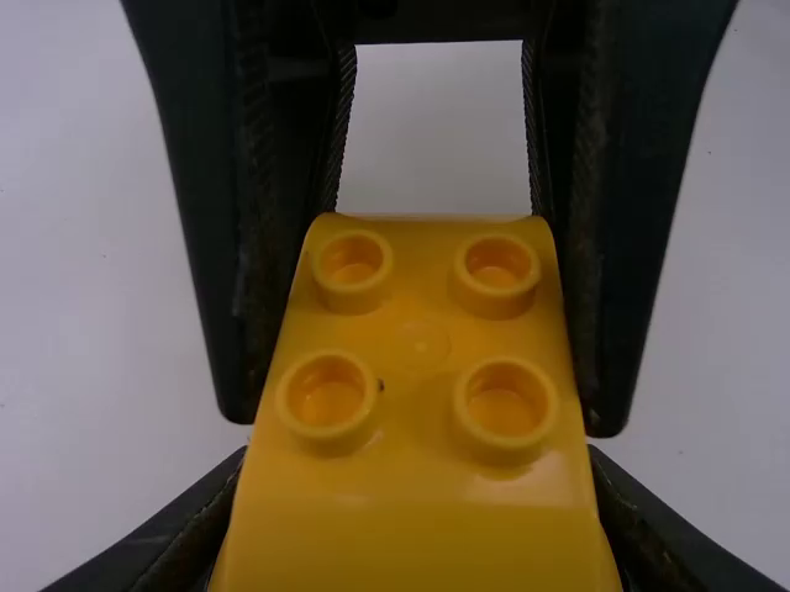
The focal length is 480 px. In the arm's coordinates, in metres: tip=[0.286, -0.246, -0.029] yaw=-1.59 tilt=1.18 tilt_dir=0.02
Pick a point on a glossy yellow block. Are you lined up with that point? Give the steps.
Glossy yellow block: at (414, 474)
Spot straight below the gripper: (408, 475)
Error right in the image: about 0.005 m
Error up in the image: about -0.016 m
Image right, in the arm's axes = (cos(yaw), sin(yaw)) = (cos(-1.59), sin(-1.59)) = (-0.019, -1.000)
Image up, in the arm's axes = (-sin(yaw), cos(yaw)) = (1.000, -0.019)
Move = error right * image right + error up * image up = 0.005 * (-0.019, -1.000) + (-0.016) * (1.000, -0.019) = (-0.016, -0.005) m
Goal = tip + move = (0.286, -0.246) + (-0.016, -0.005) = (0.270, -0.251) m
Distance to move = sqrt((-0.016)^2 + (-0.005)^2) = 0.017 m
Lined up (within 0.02 m)? 0.017 < 0.02, so yes
